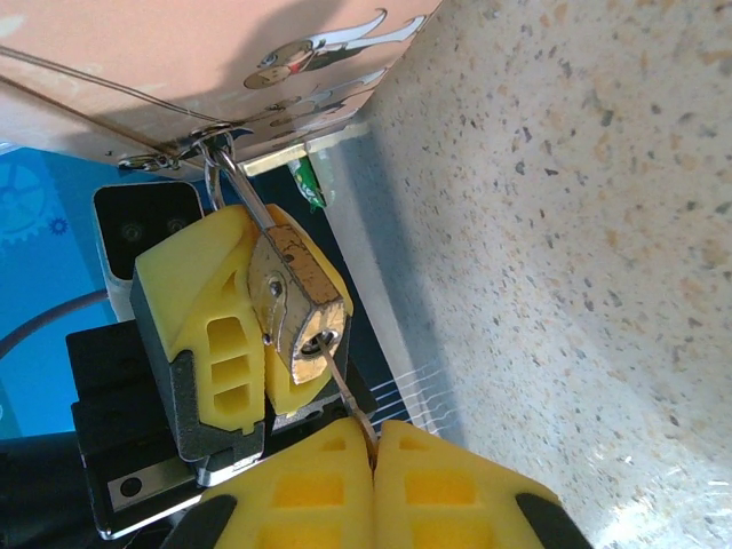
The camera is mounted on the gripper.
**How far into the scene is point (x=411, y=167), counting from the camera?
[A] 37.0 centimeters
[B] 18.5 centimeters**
[B] 18.5 centimeters

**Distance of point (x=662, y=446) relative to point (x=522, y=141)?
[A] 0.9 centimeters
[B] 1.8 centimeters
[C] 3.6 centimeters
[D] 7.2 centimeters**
[D] 7.2 centimeters

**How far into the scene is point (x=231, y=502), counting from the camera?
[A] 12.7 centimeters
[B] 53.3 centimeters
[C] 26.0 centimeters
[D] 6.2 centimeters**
[D] 6.2 centimeters

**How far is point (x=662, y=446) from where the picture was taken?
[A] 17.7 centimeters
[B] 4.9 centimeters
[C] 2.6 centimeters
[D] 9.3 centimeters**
[D] 9.3 centimeters

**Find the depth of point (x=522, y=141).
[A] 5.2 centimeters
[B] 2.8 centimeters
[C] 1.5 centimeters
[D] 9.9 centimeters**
[D] 9.9 centimeters

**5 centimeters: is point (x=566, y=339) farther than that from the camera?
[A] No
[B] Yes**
[B] Yes

